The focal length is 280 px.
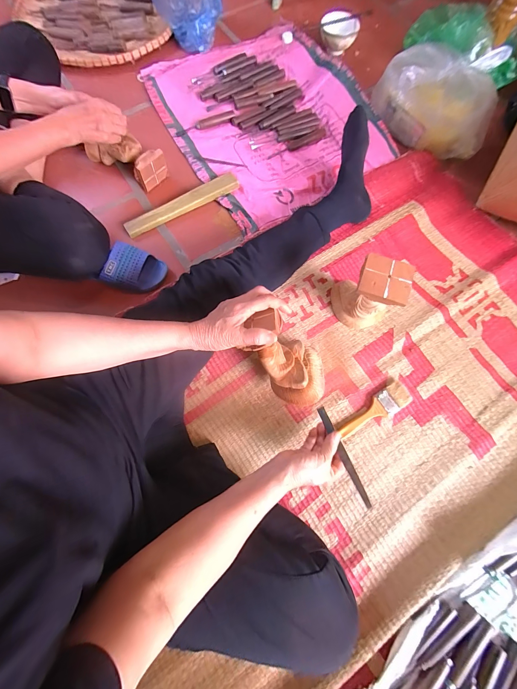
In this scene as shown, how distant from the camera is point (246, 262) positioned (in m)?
0.518

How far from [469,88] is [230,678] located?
117.0cm

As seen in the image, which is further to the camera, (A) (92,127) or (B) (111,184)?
(B) (111,184)

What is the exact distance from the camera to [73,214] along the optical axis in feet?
1.577

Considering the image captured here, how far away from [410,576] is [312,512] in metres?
0.176

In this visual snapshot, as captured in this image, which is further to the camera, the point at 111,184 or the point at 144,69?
the point at 144,69

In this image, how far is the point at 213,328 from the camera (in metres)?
0.391

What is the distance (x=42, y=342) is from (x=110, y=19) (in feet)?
3.573

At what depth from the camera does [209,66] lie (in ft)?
2.575

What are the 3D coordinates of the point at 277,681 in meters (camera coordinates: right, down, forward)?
(0.029, 0.508, 0.423)

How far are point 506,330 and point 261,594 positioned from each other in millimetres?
660

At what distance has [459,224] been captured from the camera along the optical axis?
25.88 inches

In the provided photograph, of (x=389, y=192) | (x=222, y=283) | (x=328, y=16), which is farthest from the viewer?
(x=328, y=16)

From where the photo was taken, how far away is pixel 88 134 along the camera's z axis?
56.7 cm

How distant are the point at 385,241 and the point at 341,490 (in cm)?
53.0

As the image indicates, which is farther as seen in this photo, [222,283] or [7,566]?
[222,283]

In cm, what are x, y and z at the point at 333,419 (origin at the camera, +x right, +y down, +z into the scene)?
(14.4, 14.4, 53.6)

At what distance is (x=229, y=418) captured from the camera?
0.539 meters

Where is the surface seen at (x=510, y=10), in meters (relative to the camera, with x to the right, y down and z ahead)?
(0.590, -0.780, 0.656)

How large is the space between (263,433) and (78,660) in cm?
36.7

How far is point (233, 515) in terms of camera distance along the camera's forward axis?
13.99 inches

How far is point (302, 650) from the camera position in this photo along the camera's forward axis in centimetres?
33.8

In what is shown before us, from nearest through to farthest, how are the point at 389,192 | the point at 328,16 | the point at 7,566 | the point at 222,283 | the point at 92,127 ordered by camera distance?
the point at 7,566
the point at 222,283
the point at 92,127
the point at 389,192
the point at 328,16
